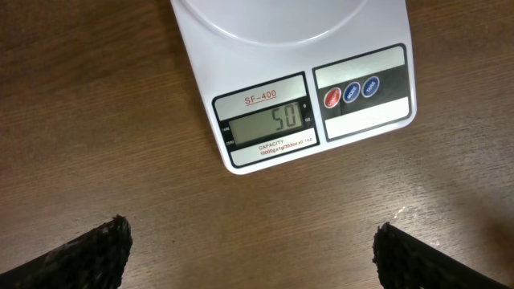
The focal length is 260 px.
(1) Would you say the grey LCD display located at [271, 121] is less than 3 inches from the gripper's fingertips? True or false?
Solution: false
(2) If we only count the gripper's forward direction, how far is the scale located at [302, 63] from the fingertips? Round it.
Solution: approximately 5 inches
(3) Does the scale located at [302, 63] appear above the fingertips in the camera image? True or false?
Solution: true
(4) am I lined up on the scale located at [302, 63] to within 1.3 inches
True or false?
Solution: false
